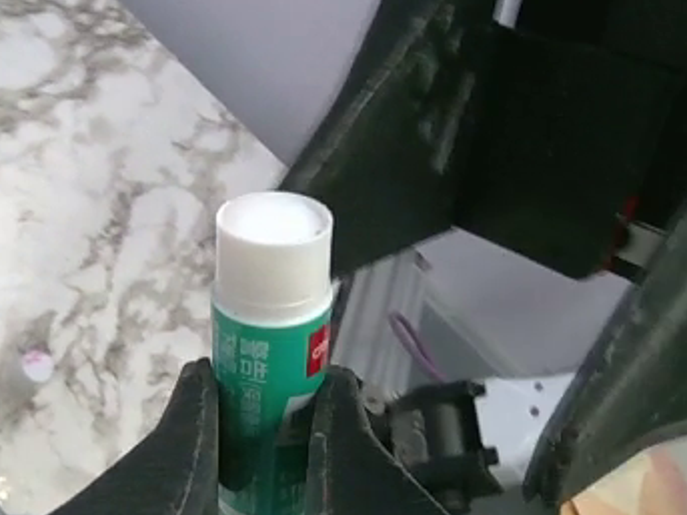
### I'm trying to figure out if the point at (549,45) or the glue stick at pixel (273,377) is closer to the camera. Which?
Closer: the glue stick at pixel (273,377)

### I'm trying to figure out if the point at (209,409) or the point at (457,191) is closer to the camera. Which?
Closer: the point at (209,409)

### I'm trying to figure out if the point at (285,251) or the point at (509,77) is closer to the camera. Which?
Closer: the point at (285,251)

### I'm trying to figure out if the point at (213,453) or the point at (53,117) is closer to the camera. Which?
Closer: the point at (213,453)

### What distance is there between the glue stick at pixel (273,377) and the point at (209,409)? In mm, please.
They're about 11 mm apart.

